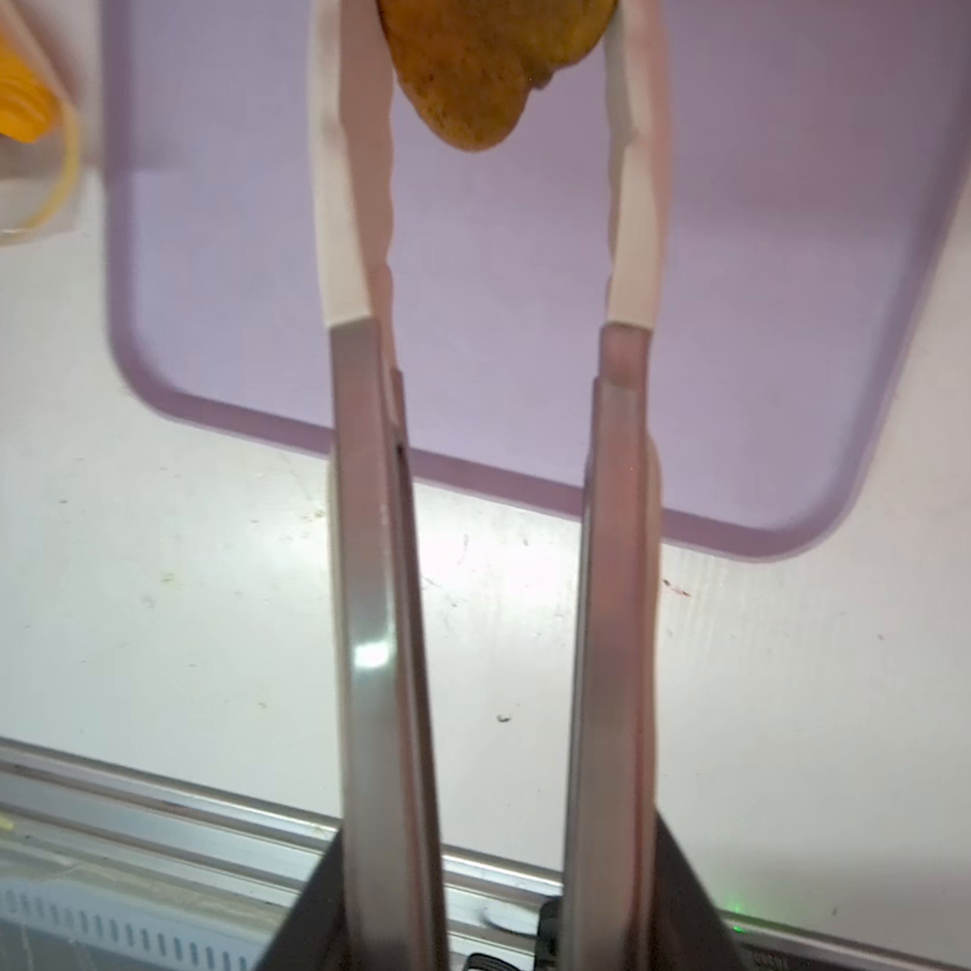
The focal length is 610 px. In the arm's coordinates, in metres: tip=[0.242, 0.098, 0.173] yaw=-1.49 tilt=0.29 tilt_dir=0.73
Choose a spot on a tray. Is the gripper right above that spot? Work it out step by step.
Tray: pixel (841, 30)
Where the gripper would land: (586, 498)
Gap right in the image ≈ 0.079 m
Gap up in the image ≈ 0.157 m
Image right, in the arm's axes = (cos(yaw), sin(yaw)) = (cos(-1.49), sin(-1.49)) = (0.081, -0.997)
Image up, in the arm's axes = (-sin(yaw), cos(yaw)) = (0.997, 0.081)
Move = gap right * image right + gap up * image up = 0.079 * (0.081, -0.997) + 0.157 * (0.997, 0.081) = (0.163, -0.066) m
Target = tip + move = (0.242, 0.098) + (0.163, -0.066) = (0.405, 0.032) m
Distance to move = sqrt(0.163^2 + (-0.066)^2) = 0.176 m
Lined up (within 0.02 m)? 0.176 >= 0.02, so no
